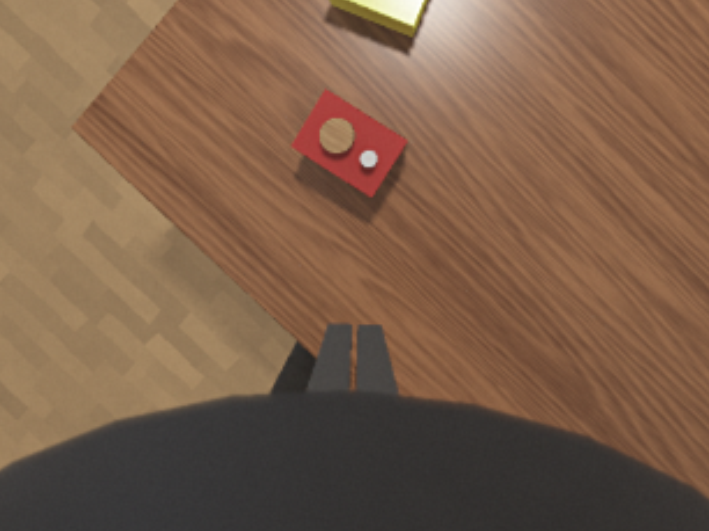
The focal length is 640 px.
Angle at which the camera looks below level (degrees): 77
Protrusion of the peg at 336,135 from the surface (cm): 1.6
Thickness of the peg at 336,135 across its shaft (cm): 2.5
